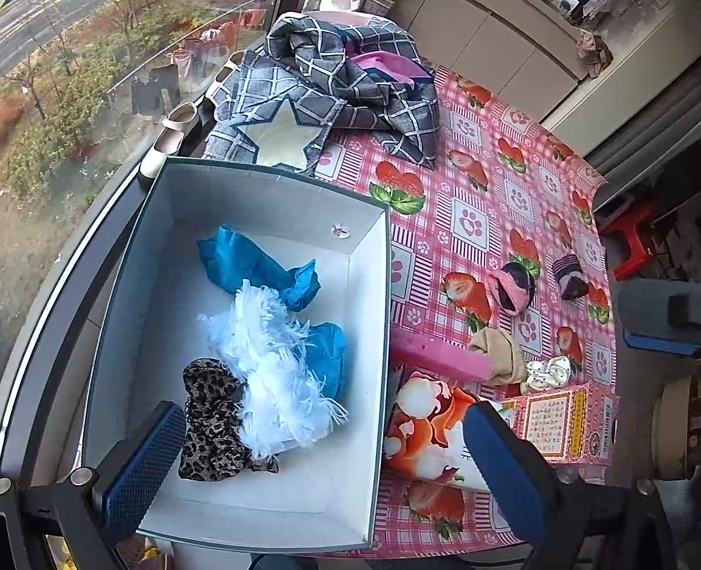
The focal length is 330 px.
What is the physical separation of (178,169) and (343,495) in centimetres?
31.2

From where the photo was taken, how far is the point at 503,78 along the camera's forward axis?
1347mm

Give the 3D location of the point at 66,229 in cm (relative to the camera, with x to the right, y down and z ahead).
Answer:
(-70.7, -15.9, 60.2)

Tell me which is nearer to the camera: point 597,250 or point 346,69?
point 346,69

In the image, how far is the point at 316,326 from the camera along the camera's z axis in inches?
11.73

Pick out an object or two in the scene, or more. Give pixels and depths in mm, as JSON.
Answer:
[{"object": "leopard scrunchie", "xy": [211, 428], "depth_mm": 224}, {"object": "blue cloth", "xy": [257, 266], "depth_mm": 280}]

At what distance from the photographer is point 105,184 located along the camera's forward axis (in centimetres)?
67.1

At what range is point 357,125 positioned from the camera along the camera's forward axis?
1.431 feet

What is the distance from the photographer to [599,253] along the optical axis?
61.3cm

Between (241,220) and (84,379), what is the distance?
685 mm

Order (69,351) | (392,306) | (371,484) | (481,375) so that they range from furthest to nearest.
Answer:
(69,351) > (392,306) > (481,375) > (371,484)

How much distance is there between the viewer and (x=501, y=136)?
61.7cm

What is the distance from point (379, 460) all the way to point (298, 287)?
148 millimetres

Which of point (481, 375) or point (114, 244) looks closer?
point (481, 375)

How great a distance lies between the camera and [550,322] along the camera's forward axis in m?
0.47

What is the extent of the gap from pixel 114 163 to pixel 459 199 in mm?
847

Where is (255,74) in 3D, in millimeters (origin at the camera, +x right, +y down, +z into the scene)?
(-131, -312, 402)

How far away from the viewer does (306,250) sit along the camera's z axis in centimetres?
35.3
